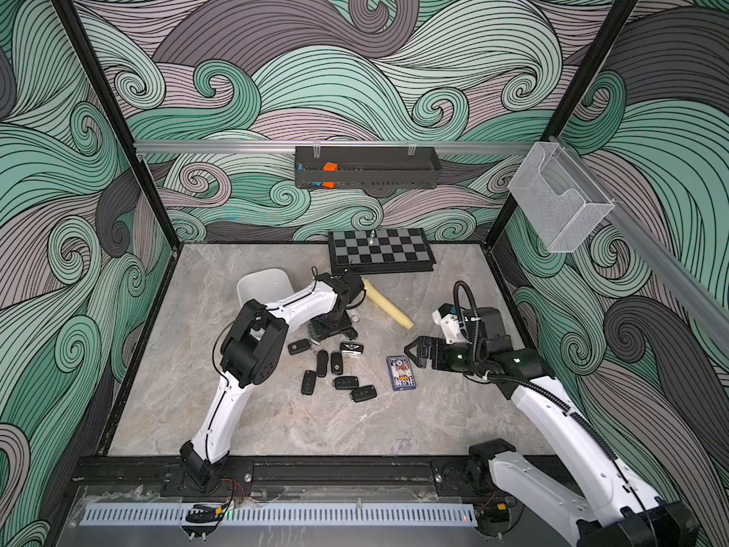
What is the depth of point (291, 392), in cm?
88.0
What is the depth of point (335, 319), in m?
0.823
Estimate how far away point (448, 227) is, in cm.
123.8
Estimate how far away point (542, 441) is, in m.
0.804
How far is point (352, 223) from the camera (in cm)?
122.5
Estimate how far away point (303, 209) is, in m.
1.176
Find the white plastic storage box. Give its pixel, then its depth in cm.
(273, 284), 108.0 cm
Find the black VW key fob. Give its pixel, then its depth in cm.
(303, 345), 95.9 cm
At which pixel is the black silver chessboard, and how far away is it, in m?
(361, 251), 1.165 m
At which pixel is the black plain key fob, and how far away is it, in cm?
(322, 355), 93.6 cm
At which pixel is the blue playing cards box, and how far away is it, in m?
(399, 367), 0.903 m
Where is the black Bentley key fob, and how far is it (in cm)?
(346, 347), 95.2 cm
